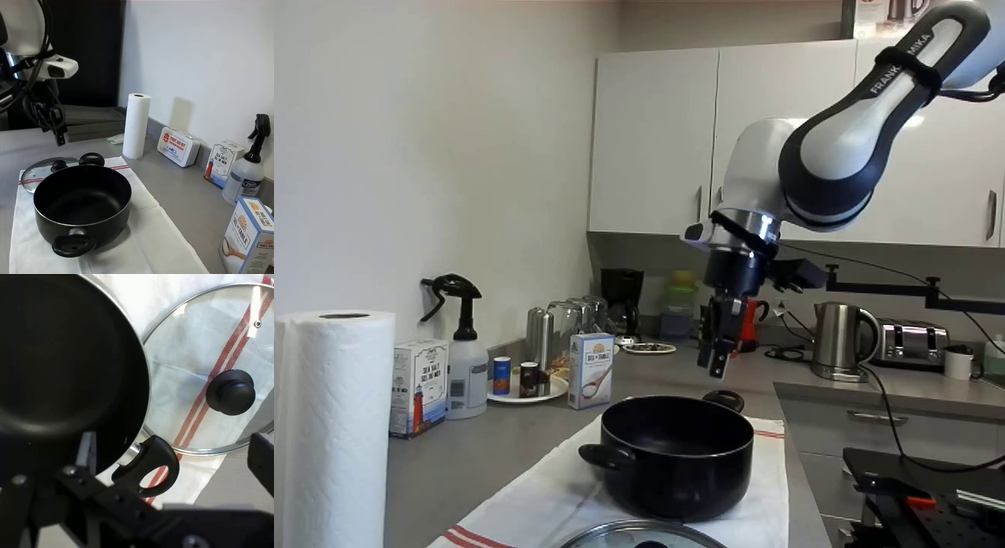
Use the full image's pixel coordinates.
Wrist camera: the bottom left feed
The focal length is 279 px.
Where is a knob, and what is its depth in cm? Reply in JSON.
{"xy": [234, 394], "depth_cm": 33.5}
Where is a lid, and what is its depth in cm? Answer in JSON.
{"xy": [209, 359], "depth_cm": 36.6}
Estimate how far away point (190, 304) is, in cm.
33.1
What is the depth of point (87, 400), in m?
0.388
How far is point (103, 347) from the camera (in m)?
0.349
